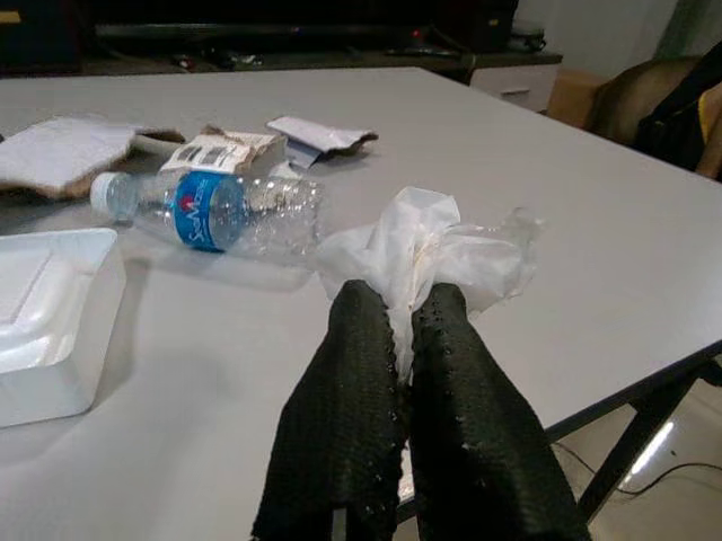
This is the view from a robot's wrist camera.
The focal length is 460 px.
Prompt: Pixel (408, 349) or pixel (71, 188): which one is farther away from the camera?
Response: pixel (71, 188)

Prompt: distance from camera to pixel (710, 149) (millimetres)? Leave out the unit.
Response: 1274

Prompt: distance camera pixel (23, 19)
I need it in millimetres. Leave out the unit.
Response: 953

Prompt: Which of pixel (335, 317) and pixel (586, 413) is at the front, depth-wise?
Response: pixel (335, 317)

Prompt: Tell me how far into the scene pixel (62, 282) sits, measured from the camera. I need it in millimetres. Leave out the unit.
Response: 215

